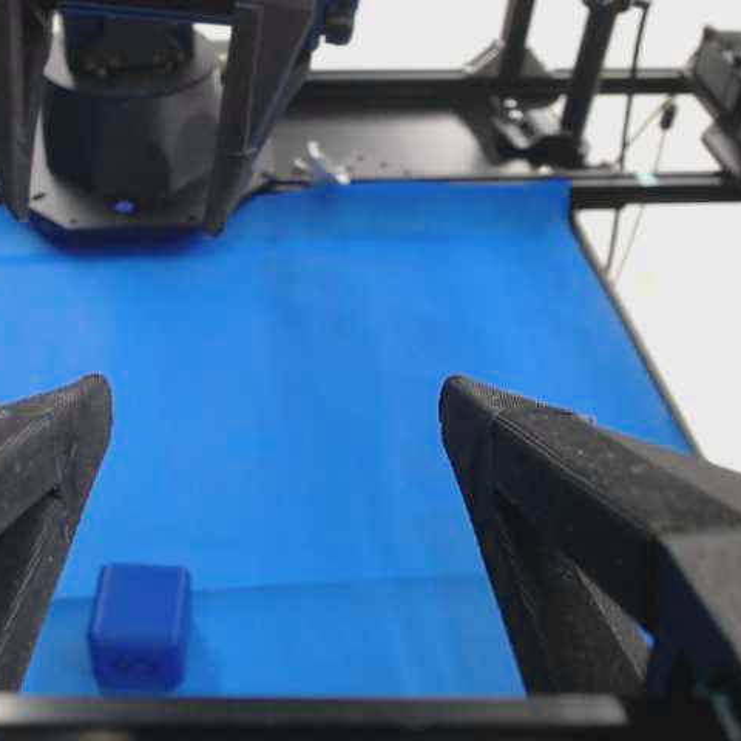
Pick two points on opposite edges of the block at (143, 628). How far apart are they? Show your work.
True span ≈ 4.4 cm
Edge pixels: (88, 627), (190, 630)
Span in the image = √((190 − 88)² + (630 − 627)²) = 102 px
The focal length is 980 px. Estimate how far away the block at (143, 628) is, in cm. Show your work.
Depth = focal length × true span / span in the image = 980 × 4.4 / 102 = 42.3 cm
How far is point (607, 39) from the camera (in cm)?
77.4
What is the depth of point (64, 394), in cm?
14.9
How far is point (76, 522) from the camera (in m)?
0.15
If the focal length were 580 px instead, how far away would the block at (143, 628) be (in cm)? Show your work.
Depth = focal length × true span / span in the image = 580 × 4.4 / 102 = 25.0 cm
